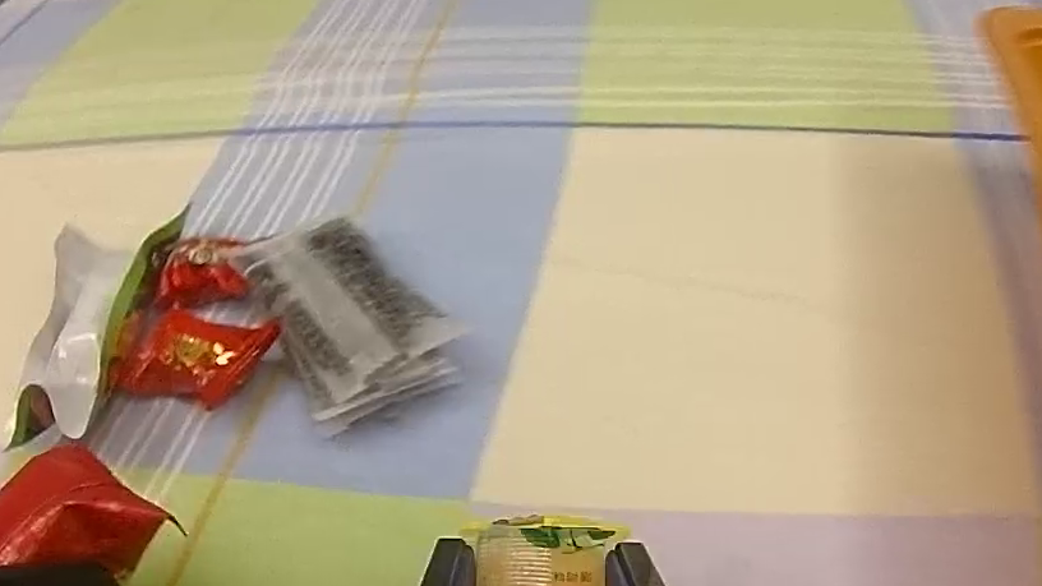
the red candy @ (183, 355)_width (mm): 24
